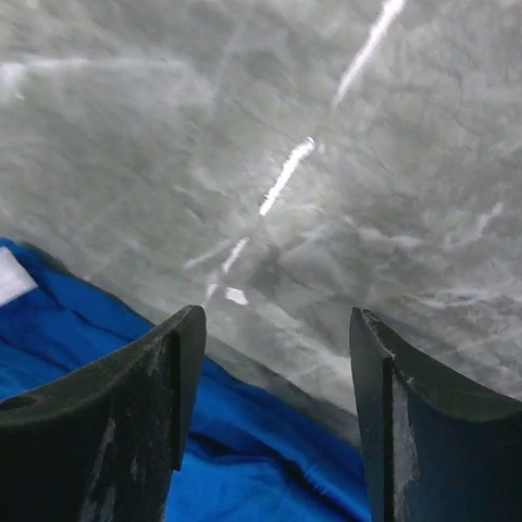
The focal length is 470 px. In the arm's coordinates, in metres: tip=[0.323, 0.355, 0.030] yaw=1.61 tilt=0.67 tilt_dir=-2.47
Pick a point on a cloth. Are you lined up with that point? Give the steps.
Cloth: at (26, 323)
Going straight down, the gripper lands at: (297, 300)
Offset right in the image ≈ -0.105 m
Offset up in the image ≈ -0.019 m
Image right, in the arm's axes = (cos(yaw), sin(yaw)) = (cos(1.61), sin(1.61)) = (-0.039, 0.999)
Image up, in the arm's axes = (-sin(yaw), cos(yaw)) = (-0.999, -0.039)
Move = offset right × image right + offset up × image up = -0.105 × (-0.039, 0.999) + (-0.019) × (-0.999, -0.039) = (0.023, -0.104) m
New position = tip + move = (0.323, 0.355) + (0.023, -0.104) = (0.346, 0.251) m
Distance to move = √(0.023² + (-0.104)²) = 0.107 m
Lined up (within 0.02 m)? 0.107 ≥ 0.02, so no
